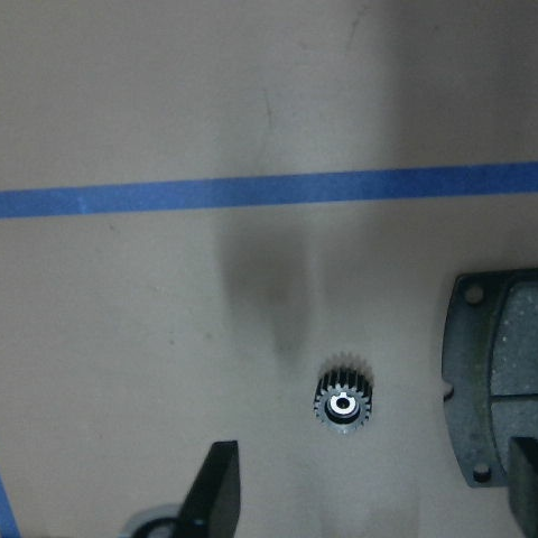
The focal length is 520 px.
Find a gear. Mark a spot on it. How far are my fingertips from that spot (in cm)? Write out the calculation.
Where the fingertips would meet: pixel (371, 457), depth ≈ 16.0 cm
Gear: pixel (342, 400), depth ≈ 19.5 cm
Ahead = object depth - fingertip depth = 19.5 - 16.0 = 3.5 cm
Right of the fingertips ≈ -0.8 cm
Down from the fingertips ≈ -0.9 cm
Straight-line distance = √(ahead² + right² + down²) = √(3.5² + (-0.8)² + (-0.9)²) = 3.7 cm
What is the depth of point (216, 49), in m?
0.163
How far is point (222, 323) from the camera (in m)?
0.194
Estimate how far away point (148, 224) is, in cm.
18.4
